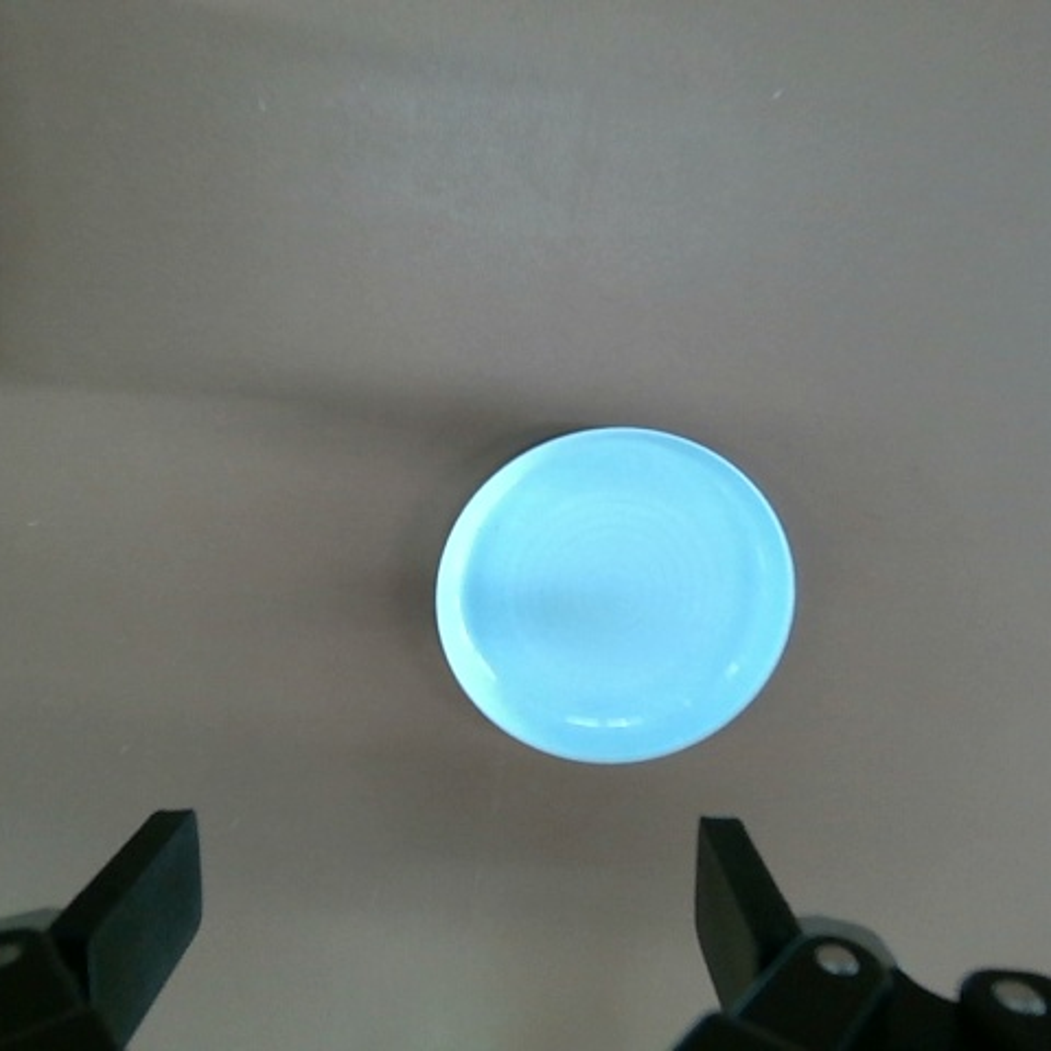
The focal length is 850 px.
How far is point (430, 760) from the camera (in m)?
0.487
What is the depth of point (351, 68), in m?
0.385
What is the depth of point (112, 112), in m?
0.391
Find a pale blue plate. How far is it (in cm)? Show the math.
Location: (618, 581)
Endpoints: (436, 594), (793, 594)
Apparent size = 793 - 436 = 357 px
Real size ≈ 18.6 cm
Distance = focal length × real size / apparent size = 850 × 18.6 / 357 = 44.3 cm
